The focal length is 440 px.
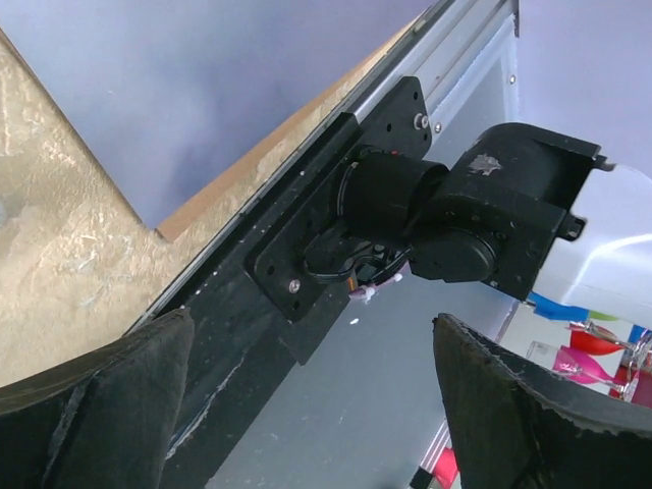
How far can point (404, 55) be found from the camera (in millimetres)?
330

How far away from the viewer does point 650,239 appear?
18.7cm

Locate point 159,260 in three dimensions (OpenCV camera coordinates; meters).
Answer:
(-0.082, 0.008, 0.219)

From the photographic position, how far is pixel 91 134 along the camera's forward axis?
17.7 cm

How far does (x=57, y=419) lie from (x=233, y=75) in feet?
0.601

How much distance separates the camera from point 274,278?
0.905 feet

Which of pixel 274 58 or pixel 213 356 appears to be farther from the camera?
pixel 213 356

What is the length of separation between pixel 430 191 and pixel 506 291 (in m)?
0.077

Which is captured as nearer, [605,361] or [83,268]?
[83,268]

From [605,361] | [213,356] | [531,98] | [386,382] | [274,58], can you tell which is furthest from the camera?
[605,361]

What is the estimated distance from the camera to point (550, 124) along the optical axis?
20.40 inches

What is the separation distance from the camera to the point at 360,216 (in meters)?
0.282

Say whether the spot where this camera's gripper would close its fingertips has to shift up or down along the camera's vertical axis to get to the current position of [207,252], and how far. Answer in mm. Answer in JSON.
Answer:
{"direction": "up", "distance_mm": 21}

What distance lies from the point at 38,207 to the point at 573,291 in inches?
9.23

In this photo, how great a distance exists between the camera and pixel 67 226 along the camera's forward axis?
0.599ft

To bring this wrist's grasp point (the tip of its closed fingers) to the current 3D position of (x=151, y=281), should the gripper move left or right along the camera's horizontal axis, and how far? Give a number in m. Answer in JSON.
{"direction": "left", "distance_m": 0.082}

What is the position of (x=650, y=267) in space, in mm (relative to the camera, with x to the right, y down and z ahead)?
(138, 10, 181)

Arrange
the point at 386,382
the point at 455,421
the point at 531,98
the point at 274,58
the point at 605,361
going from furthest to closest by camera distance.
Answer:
the point at 605,361
the point at 531,98
the point at 386,382
the point at 274,58
the point at 455,421

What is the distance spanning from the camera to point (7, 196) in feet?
0.538

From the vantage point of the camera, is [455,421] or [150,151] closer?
[455,421]

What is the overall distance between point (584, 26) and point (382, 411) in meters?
0.440

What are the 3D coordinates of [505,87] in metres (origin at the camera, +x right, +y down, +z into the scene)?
(0.200, -0.174, 0.480)

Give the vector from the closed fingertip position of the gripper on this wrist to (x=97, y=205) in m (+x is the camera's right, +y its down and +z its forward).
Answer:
(-0.094, -0.042, 0.041)

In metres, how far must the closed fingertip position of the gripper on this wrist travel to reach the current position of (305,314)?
0.165

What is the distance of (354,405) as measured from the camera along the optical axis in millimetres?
413

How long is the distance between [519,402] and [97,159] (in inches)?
6.97

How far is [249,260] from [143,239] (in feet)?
0.221
